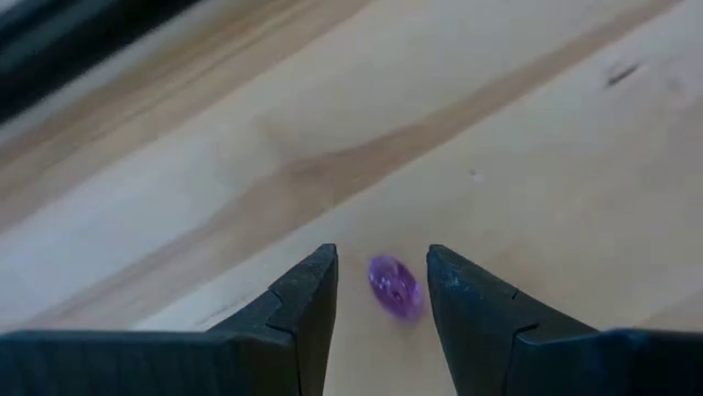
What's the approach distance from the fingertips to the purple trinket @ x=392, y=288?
Estimated 0.009 m.
